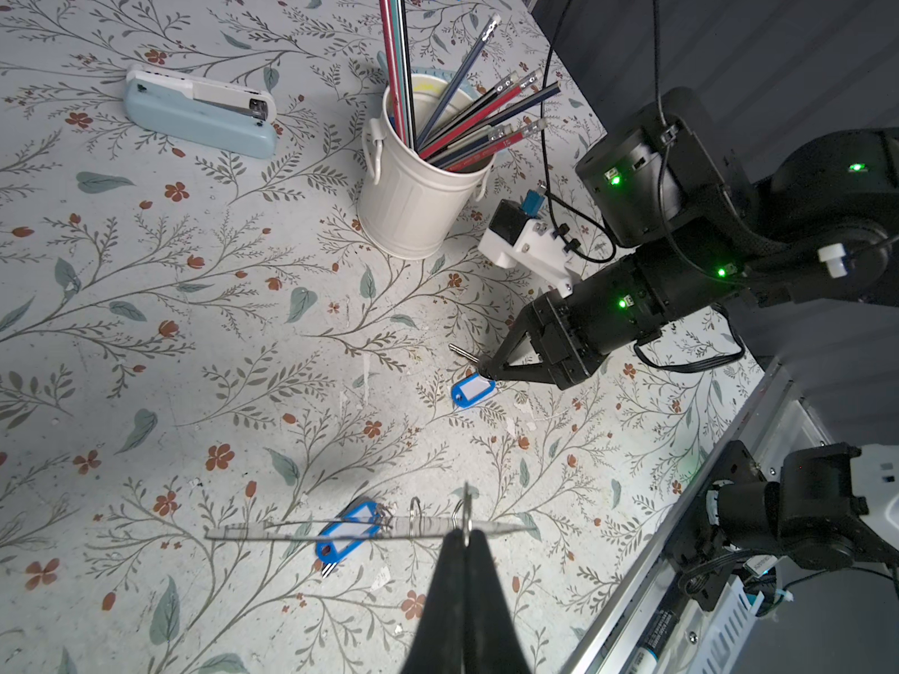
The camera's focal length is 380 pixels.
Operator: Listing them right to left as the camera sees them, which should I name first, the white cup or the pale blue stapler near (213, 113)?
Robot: the white cup
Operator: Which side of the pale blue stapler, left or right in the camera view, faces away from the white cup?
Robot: left
